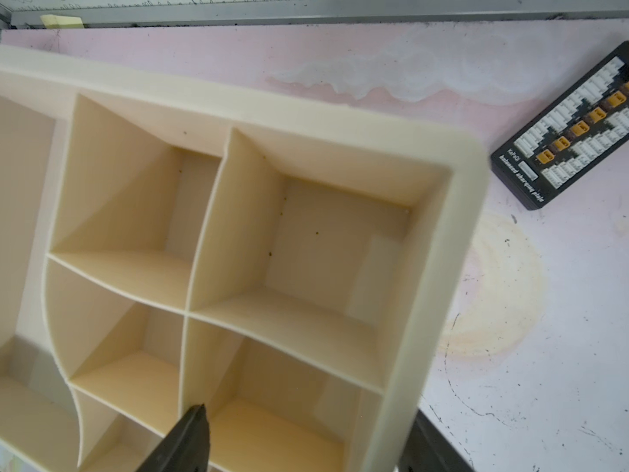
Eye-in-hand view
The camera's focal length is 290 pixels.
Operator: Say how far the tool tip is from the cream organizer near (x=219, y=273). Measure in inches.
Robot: 2.0 inches, roughly.
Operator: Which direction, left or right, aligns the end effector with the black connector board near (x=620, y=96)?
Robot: That's right.
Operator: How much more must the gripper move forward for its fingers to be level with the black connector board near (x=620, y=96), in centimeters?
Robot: 23.2 centimeters in the pointing direction.
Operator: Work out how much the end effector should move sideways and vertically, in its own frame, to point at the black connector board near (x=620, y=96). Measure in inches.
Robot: Move the gripper 11.3 inches right and 3.5 inches up.
